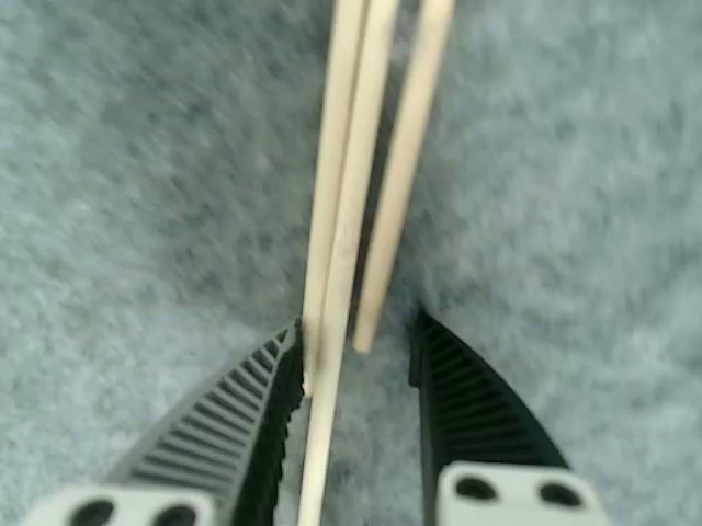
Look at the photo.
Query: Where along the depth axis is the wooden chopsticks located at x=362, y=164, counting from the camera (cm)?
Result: 10.2
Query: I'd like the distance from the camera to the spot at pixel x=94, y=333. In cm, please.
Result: 12.3
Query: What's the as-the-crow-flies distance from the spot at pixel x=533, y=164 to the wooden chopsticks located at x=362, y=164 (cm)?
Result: 3.8
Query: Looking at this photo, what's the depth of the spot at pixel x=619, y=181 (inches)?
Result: 4.3
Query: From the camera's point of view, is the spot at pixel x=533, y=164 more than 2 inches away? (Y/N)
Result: Y
